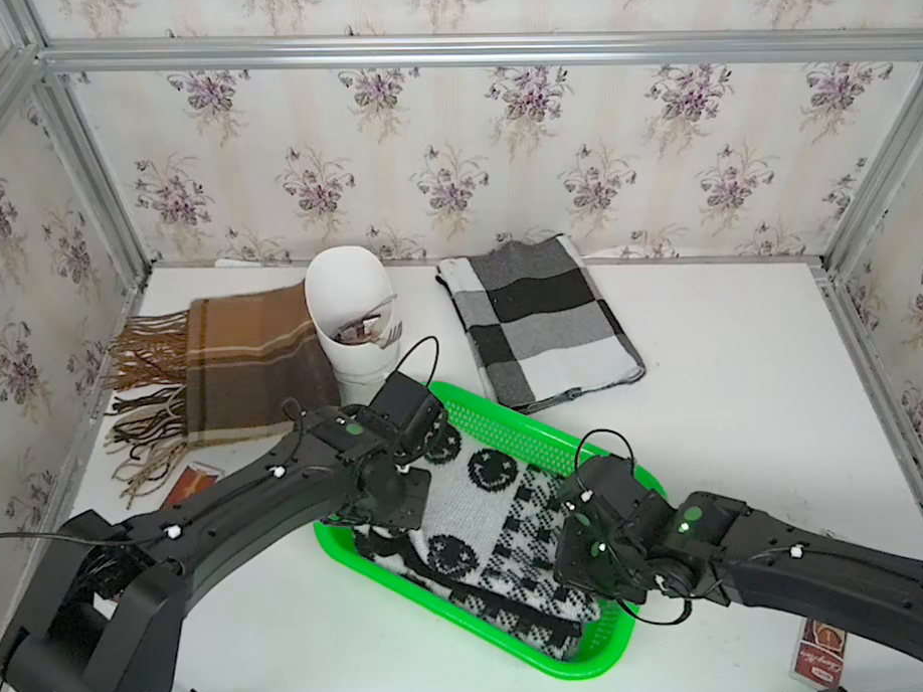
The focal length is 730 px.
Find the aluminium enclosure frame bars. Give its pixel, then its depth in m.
(52, 55), 0.955 m
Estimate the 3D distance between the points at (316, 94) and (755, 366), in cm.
75.5
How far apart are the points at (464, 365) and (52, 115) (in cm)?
66.9
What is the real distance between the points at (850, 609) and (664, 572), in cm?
13.9
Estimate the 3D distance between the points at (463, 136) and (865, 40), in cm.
55.6
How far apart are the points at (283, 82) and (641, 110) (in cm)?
51.6
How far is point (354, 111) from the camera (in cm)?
106.6
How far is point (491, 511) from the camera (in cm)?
89.2
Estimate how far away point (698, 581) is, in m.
0.595
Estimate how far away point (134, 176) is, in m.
1.134
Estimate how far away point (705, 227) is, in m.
1.242
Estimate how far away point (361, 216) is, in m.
1.205
